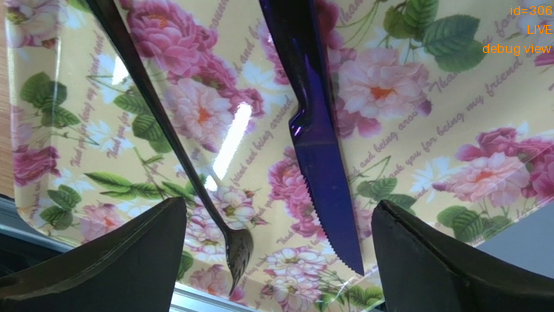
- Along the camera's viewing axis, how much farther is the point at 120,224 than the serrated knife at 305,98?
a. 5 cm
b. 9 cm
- b.
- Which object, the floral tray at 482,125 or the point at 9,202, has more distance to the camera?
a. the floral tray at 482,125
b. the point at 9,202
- b.
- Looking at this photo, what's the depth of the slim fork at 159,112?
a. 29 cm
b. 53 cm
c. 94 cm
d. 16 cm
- d.
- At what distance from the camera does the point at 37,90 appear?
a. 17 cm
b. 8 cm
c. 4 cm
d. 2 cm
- a.
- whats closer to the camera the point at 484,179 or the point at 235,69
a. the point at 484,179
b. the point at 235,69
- b.
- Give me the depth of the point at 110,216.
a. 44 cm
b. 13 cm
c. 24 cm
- c.
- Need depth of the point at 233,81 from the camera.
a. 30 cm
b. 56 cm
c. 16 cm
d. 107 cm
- c.
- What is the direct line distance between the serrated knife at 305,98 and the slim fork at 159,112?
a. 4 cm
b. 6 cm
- b.
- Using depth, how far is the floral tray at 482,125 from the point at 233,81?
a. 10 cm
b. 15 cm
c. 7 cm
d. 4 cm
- a.
